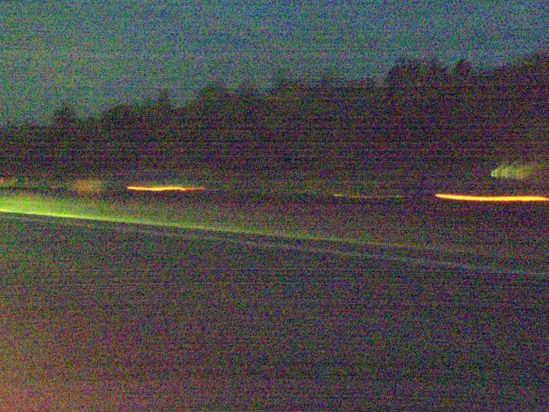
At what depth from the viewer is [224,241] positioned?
11.1 meters

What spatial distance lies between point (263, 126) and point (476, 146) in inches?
732

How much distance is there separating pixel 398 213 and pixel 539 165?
25.9m

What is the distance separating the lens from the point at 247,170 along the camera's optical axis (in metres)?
46.3

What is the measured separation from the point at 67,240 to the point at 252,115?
128 ft

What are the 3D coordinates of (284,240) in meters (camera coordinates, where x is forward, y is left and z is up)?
(11.10, -0.19, -0.70)

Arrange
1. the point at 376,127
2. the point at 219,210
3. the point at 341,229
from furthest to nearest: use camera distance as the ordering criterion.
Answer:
the point at 376,127 > the point at 219,210 > the point at 341,229

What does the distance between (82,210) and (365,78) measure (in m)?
42.7

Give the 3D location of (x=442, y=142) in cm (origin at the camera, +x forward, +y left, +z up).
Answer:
(3500, -1090, 409)

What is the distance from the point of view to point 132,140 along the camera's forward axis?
59.6 meters

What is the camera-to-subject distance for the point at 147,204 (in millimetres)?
15030

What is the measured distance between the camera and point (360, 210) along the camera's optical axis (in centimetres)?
1078

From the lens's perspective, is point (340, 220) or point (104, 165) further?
point (104, 165)

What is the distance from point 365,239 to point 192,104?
51.6 metres

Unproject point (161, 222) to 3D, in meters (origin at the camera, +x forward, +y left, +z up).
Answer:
(14.38, 3.11, -0.43)

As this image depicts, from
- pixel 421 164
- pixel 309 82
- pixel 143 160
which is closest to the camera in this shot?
pixel 421 164

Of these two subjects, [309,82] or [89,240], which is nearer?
[89,240]

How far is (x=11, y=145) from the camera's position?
250 feet

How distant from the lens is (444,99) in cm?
3648

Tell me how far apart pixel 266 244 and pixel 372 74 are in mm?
47414

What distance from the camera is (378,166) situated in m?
38.7

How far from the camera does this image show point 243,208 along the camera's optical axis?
12.8 meters
